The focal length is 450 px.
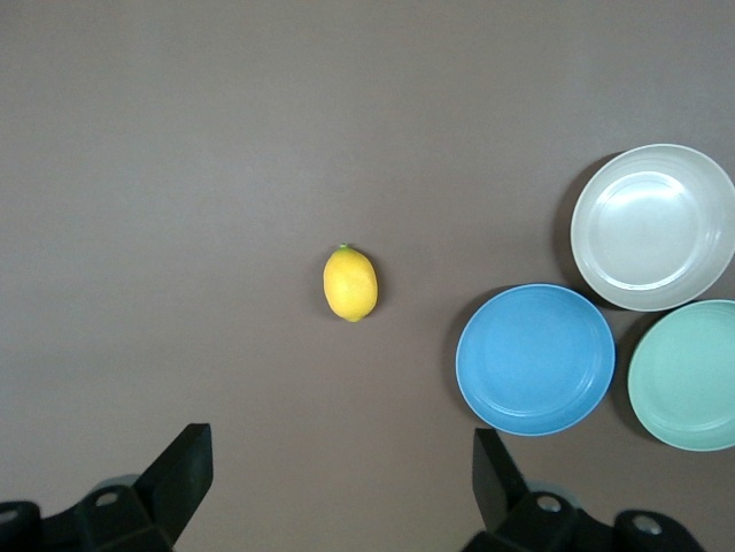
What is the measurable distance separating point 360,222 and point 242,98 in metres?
0.21

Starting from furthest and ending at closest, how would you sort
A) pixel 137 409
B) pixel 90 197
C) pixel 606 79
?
pixel 137 409
pixel 90 197
pixel 606 79

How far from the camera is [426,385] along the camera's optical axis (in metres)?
0.59

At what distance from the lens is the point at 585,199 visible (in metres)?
0.53

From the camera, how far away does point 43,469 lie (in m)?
0.62

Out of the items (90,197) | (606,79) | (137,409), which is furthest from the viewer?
(137,409)

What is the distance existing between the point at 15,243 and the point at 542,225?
67.8cm

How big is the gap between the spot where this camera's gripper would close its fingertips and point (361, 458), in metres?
0.48

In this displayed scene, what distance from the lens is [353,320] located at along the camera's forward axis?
1.758 ft

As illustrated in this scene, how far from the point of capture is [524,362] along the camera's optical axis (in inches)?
22.69

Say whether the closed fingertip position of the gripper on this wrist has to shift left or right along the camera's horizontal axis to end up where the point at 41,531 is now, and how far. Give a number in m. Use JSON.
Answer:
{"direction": "left", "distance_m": 0.063}

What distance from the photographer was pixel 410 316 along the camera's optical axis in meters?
0.57

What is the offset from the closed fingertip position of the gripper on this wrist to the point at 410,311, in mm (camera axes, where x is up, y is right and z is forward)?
(24, 61, 410)

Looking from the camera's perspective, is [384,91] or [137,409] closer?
[384,91]

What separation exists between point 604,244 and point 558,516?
51.8cm

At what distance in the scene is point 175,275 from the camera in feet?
1.89

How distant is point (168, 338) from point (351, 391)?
254 millimetres

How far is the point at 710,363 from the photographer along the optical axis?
564 millimetres

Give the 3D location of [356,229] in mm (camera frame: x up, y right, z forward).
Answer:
(65, -18, 560)

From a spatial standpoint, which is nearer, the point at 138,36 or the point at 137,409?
the point at 138,36

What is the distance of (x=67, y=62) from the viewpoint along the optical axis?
1.768ft

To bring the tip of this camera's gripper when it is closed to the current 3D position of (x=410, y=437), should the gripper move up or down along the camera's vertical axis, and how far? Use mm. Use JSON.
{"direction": "down", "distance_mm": 150}

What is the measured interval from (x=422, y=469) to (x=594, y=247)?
36.8cm

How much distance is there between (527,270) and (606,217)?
0.369 feet

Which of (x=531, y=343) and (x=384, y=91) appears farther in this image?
(x=531, y=343)

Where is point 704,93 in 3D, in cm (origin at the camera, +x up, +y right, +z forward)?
(22.2, 39.5, 52.3)

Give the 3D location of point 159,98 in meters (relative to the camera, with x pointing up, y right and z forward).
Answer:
(0.224, -0.260, 0.542)
